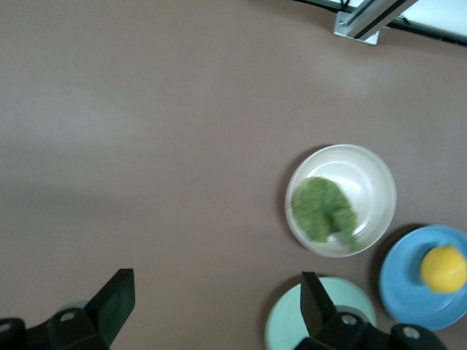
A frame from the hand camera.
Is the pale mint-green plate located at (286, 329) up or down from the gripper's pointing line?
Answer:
Down.
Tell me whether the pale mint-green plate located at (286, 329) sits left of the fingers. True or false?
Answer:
False.
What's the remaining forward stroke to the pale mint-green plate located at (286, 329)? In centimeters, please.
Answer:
32.8 centimeters.
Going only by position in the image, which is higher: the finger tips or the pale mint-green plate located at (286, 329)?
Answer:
The finger tips.
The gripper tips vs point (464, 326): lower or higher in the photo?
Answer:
Higher.
